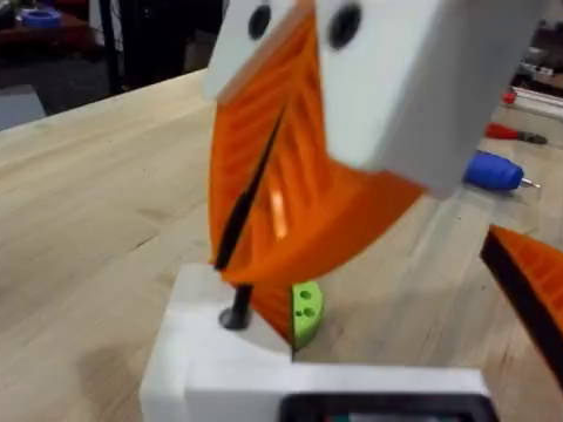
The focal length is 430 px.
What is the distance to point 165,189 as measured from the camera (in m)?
0.493

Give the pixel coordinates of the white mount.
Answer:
(198, 363)

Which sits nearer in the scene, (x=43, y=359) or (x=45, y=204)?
(x=43, y=359)

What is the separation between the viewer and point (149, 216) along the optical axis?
0.450 metres

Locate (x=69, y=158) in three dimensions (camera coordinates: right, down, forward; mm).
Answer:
(-256, -63, 521)

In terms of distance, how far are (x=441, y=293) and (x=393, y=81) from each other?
375 millimetres

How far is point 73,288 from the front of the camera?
0.362 meters

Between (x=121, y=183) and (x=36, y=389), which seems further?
(x=121, y=183)

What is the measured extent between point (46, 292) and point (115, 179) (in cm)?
17.5

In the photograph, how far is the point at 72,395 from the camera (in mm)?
289

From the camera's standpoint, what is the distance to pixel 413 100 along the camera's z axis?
0.203 feet

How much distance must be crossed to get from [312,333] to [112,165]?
1.080 ft

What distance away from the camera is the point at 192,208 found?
0.469 metres

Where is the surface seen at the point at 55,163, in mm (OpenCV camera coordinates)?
(-267, -56, 510)

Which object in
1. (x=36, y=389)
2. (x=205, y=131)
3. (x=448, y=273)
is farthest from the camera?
(x=205, y=131)

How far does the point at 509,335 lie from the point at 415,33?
378 millimetres

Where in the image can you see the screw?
[236,307]

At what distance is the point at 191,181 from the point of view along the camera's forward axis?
51.1 centimetres

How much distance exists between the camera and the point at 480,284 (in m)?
0.413
